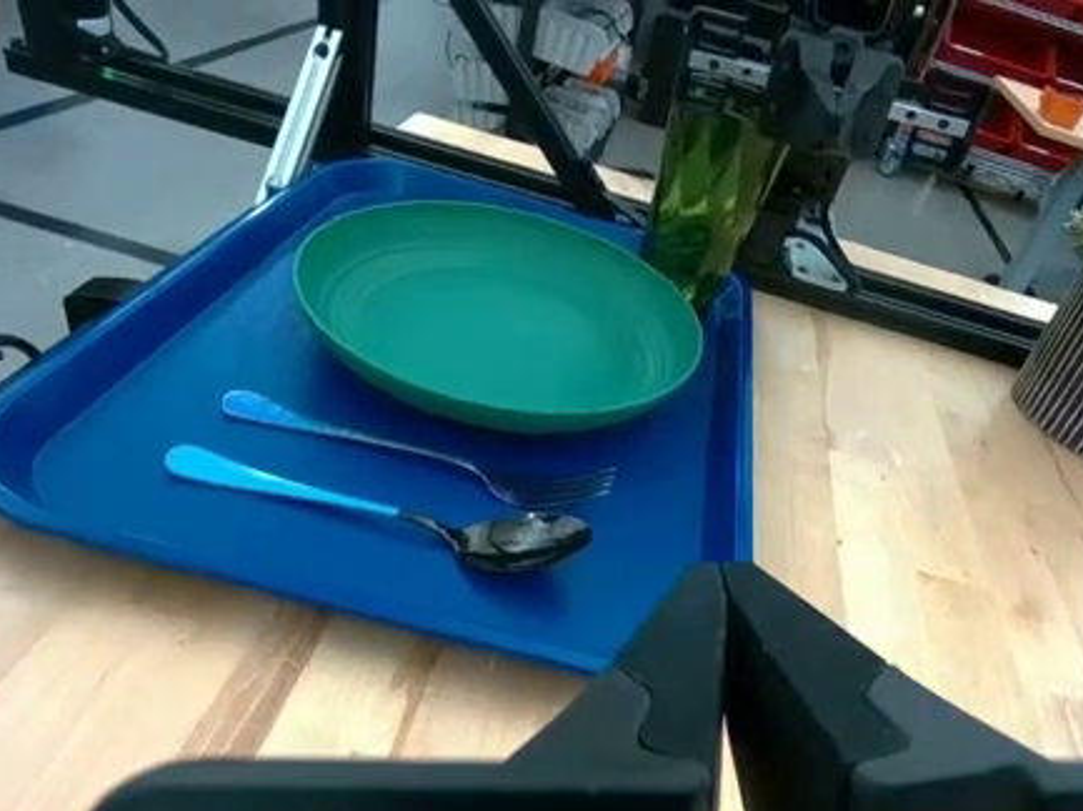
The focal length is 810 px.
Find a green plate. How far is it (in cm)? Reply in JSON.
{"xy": [486, 309], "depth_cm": 53.2}
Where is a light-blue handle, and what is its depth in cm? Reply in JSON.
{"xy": [196, 464], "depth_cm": 37.3}
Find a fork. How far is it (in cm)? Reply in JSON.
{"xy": [518, 489], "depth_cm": 41.6}
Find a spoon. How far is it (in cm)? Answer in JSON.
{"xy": [518, 541], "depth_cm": 36.3}
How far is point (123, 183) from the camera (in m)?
2.392
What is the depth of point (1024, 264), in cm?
277.9
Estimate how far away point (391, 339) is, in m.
0.474
